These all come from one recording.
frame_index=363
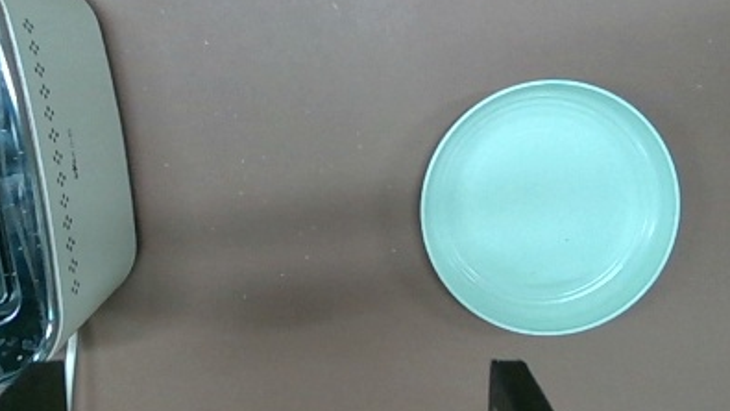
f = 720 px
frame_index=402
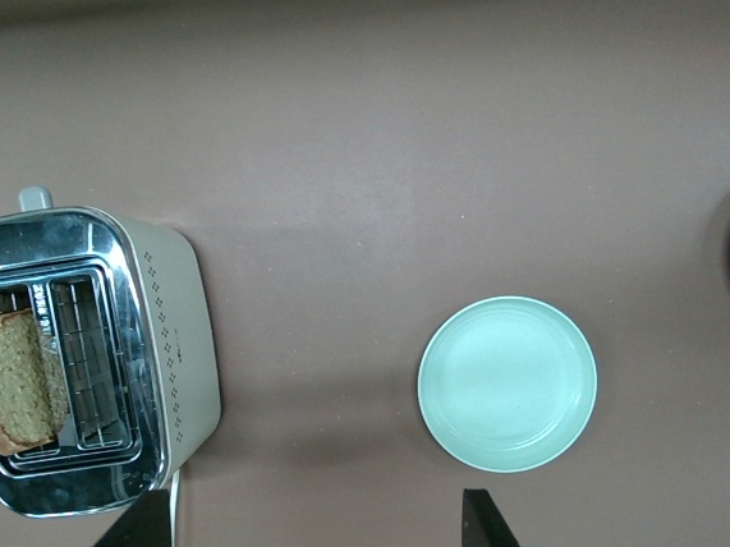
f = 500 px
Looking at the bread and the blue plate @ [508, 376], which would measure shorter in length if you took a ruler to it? The bread.
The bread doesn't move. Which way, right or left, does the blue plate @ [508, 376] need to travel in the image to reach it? Left.
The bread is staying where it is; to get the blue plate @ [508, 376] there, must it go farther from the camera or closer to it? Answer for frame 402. Closer.
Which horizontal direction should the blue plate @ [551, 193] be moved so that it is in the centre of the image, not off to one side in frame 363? Left.
